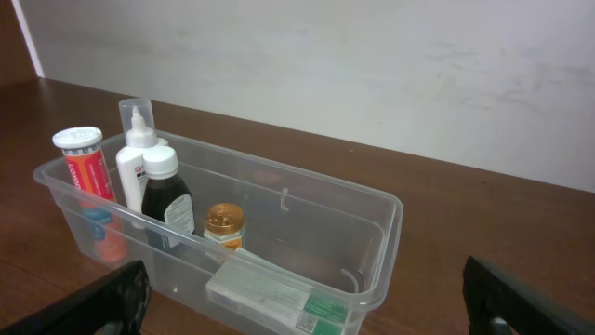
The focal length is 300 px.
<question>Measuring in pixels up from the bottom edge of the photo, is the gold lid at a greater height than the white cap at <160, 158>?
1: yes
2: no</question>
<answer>2</answer>
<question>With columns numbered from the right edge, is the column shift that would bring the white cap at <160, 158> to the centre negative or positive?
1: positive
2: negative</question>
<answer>2</answer>
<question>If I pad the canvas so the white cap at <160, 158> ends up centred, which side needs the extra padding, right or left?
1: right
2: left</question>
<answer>2</answer>
